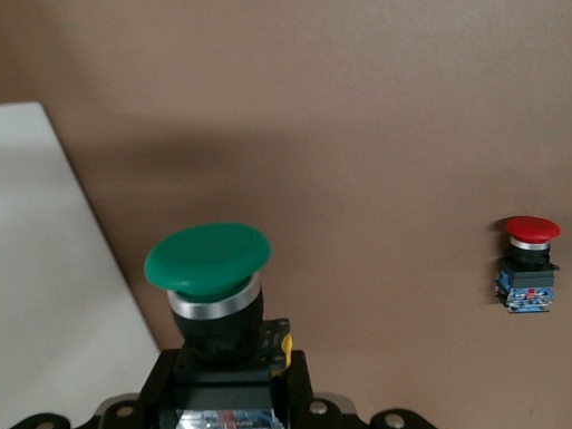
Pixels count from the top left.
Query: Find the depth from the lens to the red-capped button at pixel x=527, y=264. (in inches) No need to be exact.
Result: approximately 14 inches
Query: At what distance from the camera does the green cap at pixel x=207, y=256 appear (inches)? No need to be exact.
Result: approximately 5 inches
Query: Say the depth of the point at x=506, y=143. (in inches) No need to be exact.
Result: approximately 14 inches
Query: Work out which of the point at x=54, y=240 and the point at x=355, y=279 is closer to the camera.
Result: the point at x=54, y=240
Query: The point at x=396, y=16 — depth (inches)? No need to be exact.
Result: approximately 13 inches
